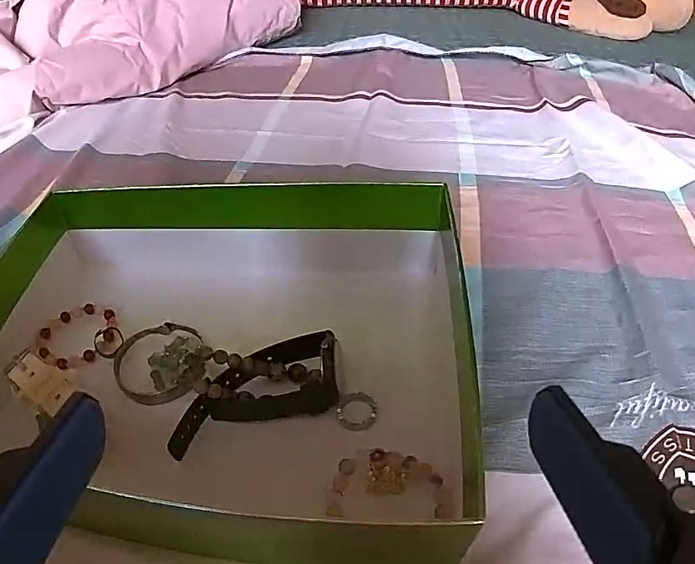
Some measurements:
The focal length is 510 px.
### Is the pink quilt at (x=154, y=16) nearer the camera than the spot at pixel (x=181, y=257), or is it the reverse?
The spot at pixel (x=181, y=257)

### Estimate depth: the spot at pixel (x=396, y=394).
27.3 centimeters

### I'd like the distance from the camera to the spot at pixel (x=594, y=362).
27.7 centimeters

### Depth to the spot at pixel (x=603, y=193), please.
39.9 centimeters

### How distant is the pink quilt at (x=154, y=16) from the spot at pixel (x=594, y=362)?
64.4 centimeters

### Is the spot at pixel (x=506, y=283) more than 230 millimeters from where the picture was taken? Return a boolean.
True

